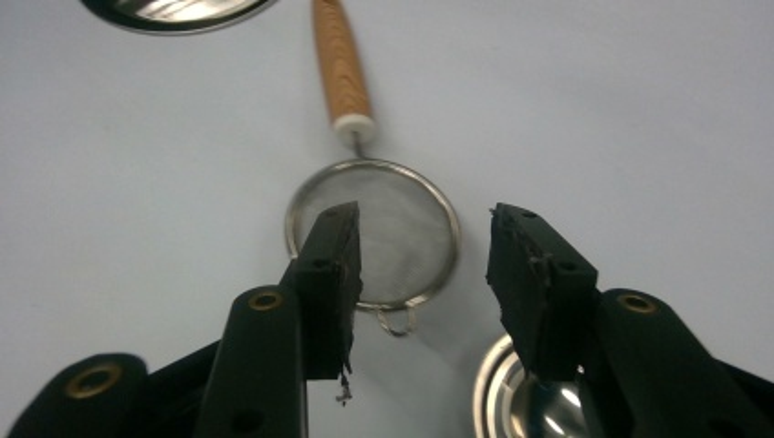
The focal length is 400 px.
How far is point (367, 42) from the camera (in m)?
0.239
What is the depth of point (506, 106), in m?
0.222
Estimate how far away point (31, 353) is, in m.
0.159
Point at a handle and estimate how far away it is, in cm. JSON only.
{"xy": [353, 123], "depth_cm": 18.0}
